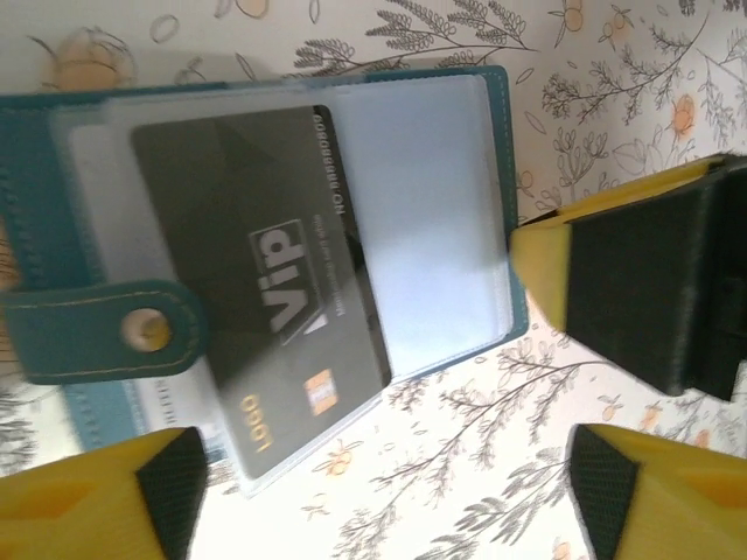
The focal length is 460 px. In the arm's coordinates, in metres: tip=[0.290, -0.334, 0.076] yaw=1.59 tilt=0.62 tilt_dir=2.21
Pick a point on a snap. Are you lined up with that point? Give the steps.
Snap: at (147, 330)
Spot straight below the gripper: (320, 395)
Offset right in the picture ≈ -0.041 m
Offset up in the picture ≈ 0.023 m
Picture right, in the arm's axes = (cos(yaw), sin(yaw)) = (cos(1.59), sin(1.59)) = (-0.019, 1.000)
Picture up, in the arm's axes = (-sin(yaw), cos(yaw)) = (-1.000, -0.019)
Move = offset right × picture right + offset up × picture up = -0.041 × (-0.019, 1.000) + 0.023 × (-1.000, -0.019) = (-0.022, -0.041) m
New position = tip + move = (0.290, -0.334) + (-0.022, -0.041) = (0.268, -0.375) m
Distance to move = √((-0.022)² + (-0.041)²) = 0.047 m
Lined up (within 0.02 m)? 0.047 ≥ 0.02, so no
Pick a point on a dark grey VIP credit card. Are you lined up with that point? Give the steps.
Dark grey VIP credit card: at (270, 316)
Spot straight below the gripper: (320, 395)
Offset right in the picture ≈ -0.013 m
Offset up in the picture ≈ 0.022 m
Picture right, in the arm's axes = (cos(yaw), sin(yaw)) = (cos(1.59), sin(1.59)) = (-0.019, 1.000)
Picture up, in the arm's axes = (-sin(yaw), cos(yaw)) = (-1.000, -0.019)
Move = offset right × picture right + offset up × picture up = -0.013 × (-0.019, 1.000) + 0.022 × (-1.000, -0.019) = (-0.022, -0.013) m
New position = tip + move = (0.290, -0.334) + (-0.022, -0.013) = (0.268, -0.347) m
Distance to move = √((-0.022)² + (-0.013)²) = 0.026 m
Lined up (within 0.02 m)? 0.026 ≥ 0.02, so no
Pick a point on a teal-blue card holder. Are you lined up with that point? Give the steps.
Teal-blue card holder: at (34, 200)
Spot straight below the gripper: (320, 395)
Offset right in the picture ≈ -0.062 m
Offset up in the picture ≈ 0.052 m
Picture right, in the arm's axes = (cos(yaw), sin(yaw)) = (cos(1.59), sin(1.59)) = (-0.019, 1.000)
Picture up, in the arm's axes = (-sin(yaw), cos(yaw)) = (-1.000, -0.019)
Move = offset right × picture right + offset up × picture up = -0.062 × (-0.019, 1.000) + 0.052 × (-1.000, -0.019) = (-0.051, -0.063) m
New position = tip + move = (0.290, -0.334) + (-0.051, -0.063) = (0.239, -0.397) m
Distance to move = √((-0.051)² + (-0.063)²) = 0.081 m
Lined up (within 0.02 m)? 0.081 ≥ 0.02, so no
